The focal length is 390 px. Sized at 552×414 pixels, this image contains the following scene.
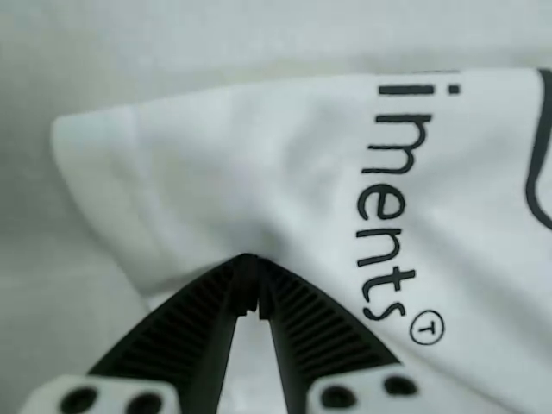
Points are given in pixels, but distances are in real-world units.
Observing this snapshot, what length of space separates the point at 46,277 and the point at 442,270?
0.430ft

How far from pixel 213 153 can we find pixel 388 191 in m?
0.055

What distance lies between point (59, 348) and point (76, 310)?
1.8 centimetres

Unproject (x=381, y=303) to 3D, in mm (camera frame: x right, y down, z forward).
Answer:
(36, 33, 134)

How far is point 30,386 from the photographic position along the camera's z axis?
0.463 feet

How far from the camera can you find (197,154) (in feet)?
0.367

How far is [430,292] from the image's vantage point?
0.136 meters

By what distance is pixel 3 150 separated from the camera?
0.110 metres

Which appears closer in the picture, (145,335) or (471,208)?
(145,335)

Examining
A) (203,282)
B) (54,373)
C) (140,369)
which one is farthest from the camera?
(54,373)

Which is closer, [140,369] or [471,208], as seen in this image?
[140,369]

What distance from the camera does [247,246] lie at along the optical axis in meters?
0.128

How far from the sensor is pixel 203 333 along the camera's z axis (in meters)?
0.093

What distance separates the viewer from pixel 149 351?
8.7cm

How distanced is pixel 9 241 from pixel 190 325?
7.0 cm

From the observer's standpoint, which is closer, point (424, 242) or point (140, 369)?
point (140, 369)

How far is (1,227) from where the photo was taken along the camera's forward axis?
0.391 feet

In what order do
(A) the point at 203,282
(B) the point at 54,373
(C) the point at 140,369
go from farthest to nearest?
(B) the point at 54,373, (A) the point at 203,282, (C) the point at 140,369

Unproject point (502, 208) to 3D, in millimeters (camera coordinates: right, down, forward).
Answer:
(74, 0, 127)

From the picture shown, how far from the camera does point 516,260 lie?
0.131m

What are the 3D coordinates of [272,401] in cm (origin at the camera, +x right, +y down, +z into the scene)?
(-0.2, 7.6, 15.2)

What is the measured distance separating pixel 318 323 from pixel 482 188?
0.071 m

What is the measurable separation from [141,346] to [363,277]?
0.242ft
